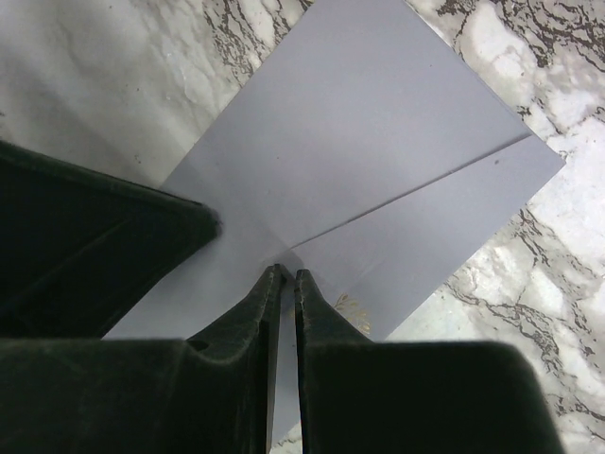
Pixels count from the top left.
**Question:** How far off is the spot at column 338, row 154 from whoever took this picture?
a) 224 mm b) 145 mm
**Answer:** b

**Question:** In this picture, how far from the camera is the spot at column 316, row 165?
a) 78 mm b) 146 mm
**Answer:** b

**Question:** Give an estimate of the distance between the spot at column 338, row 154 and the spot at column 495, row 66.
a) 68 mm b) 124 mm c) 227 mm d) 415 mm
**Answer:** a

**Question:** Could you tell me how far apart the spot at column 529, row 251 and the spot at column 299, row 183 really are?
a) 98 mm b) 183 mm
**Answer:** a

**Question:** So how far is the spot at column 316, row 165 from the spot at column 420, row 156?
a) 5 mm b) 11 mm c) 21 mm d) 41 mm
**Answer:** d

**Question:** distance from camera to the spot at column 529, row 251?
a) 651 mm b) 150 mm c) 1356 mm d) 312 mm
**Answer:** b

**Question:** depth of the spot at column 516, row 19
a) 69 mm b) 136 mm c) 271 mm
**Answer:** b

